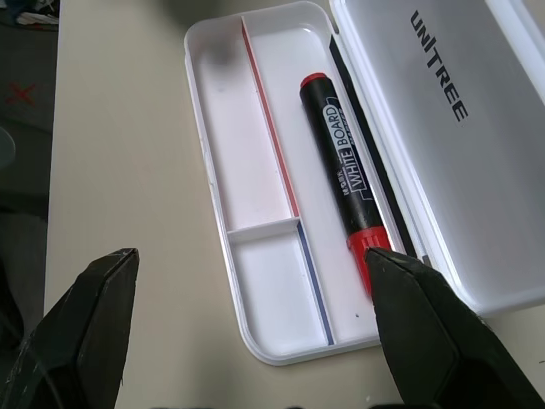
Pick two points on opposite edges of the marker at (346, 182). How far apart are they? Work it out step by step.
True size: about 1.6 cm
Endpoints: (332, 188), (365, 176)
Size in pixels = sqrt((365 - 332)^2 + (188 - 176)^2) = 35 px
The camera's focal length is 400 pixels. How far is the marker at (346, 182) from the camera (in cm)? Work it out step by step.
Distance = focal length * true size / size in pixels = 400 * 1.6 / 35 = 18.3 cm
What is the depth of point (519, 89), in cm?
12.1
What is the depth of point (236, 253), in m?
0.199
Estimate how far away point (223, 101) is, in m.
0.232
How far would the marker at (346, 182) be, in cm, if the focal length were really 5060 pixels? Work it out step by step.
Distance = focal length * true size / size in pixels = 5060 * 1.6 / 35 = 231.3 cm
